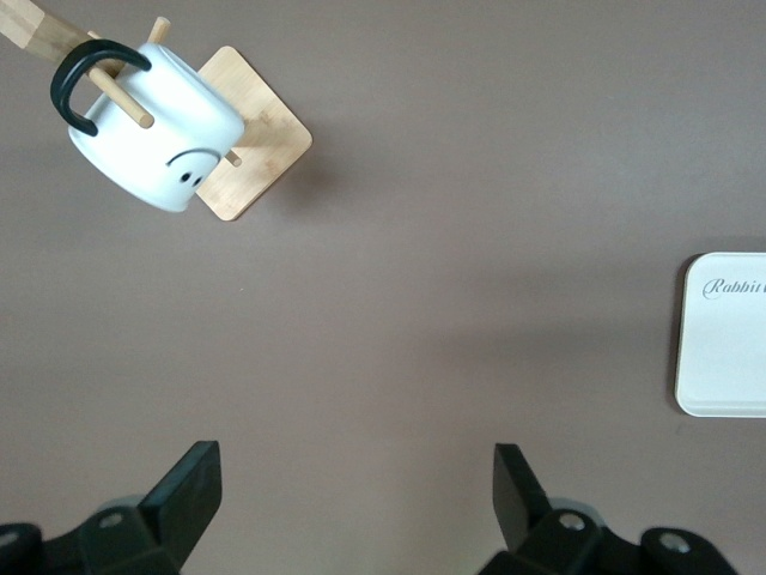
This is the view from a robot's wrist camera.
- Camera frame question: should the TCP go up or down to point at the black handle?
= up
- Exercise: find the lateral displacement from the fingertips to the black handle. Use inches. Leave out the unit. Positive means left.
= 6.8
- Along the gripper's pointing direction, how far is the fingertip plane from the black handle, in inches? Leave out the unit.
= 5.6
